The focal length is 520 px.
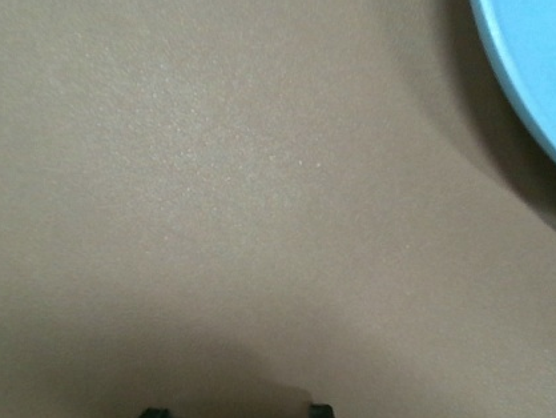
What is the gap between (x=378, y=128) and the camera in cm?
16.4

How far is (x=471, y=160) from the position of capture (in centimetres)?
16.7

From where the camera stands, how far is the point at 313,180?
0.525 ft

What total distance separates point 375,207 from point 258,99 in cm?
4.9

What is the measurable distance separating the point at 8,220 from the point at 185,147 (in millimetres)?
56

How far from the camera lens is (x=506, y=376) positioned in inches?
6.42

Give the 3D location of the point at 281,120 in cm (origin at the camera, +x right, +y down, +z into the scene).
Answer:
(0.1, -2.7, 16.0)

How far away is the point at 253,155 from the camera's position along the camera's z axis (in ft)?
0.520

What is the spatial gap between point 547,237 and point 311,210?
0.257 ft

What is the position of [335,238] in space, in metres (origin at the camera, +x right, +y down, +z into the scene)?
(0.018, 0.009, 0.160)

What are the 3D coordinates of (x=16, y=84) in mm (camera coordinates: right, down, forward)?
(-77, -36, 151)

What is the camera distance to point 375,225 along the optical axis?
0.530ft

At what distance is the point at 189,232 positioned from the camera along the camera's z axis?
154 millimetres

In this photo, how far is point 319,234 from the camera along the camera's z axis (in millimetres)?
159

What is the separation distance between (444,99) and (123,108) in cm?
10.1

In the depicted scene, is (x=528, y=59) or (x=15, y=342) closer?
(x=15, y=342)

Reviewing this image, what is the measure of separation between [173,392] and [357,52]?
0.389ft

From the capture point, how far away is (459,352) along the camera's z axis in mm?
162

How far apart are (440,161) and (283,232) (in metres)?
0.055
